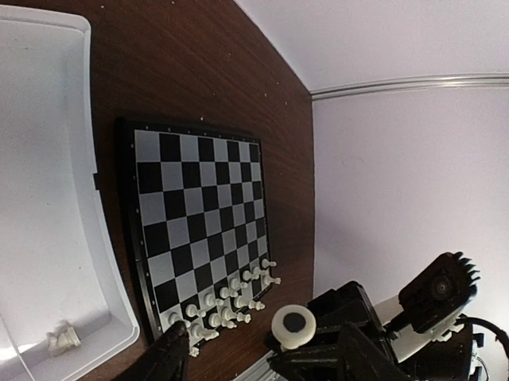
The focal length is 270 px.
The arm's lateral step to align the jaws with the tray at <48, 198> is 6.9 in to the left.
The approach depth from the fingertips to the tray at <48, 198> is about 3.6 in.
To line up on the tray at <48, 198>, the camera view shows the gripper should go up.
